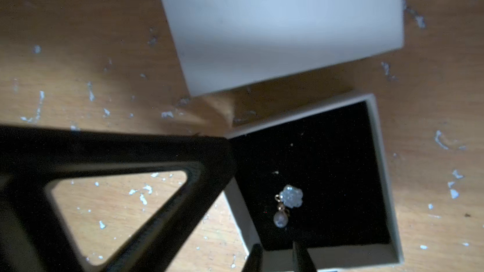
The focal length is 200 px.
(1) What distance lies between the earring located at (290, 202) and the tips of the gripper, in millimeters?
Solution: 24 mm
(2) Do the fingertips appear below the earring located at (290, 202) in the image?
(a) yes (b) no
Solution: (a) yes
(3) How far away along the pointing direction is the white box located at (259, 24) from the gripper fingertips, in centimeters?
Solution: 1.5 cm
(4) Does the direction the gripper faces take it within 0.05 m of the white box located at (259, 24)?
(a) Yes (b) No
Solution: (b) No
